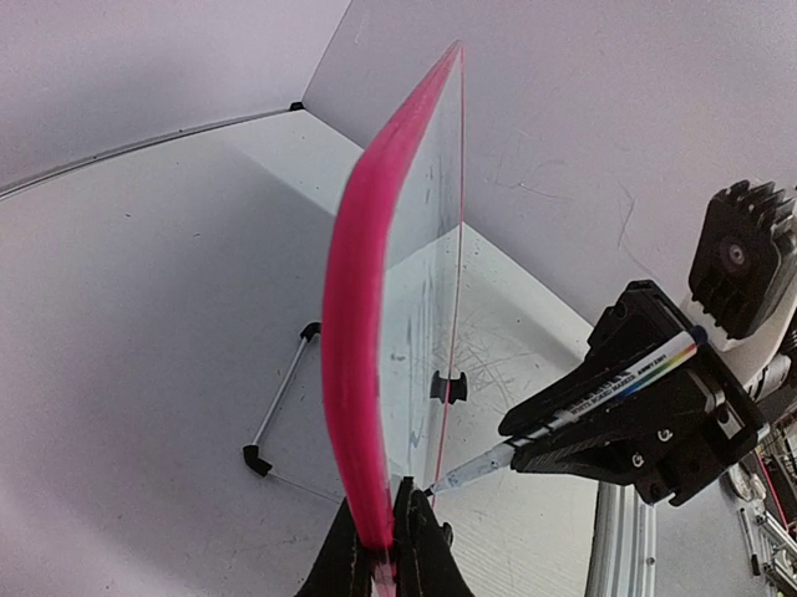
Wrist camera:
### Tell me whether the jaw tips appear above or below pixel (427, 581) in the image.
Above

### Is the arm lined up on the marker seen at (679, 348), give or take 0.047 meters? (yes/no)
No

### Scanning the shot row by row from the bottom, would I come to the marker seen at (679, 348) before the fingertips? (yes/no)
No

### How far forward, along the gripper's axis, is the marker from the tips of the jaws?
0.056 meters

